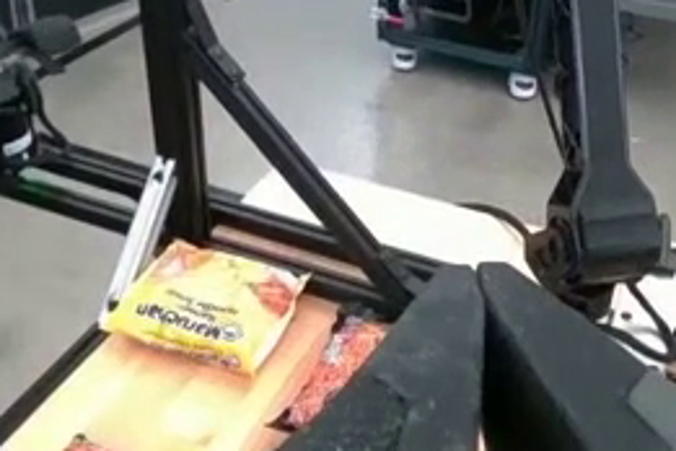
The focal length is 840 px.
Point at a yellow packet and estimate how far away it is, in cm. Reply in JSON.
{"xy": [208, 304], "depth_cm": 69.5}
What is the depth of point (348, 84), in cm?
286.9
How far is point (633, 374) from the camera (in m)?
0.072
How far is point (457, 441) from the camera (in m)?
0.061
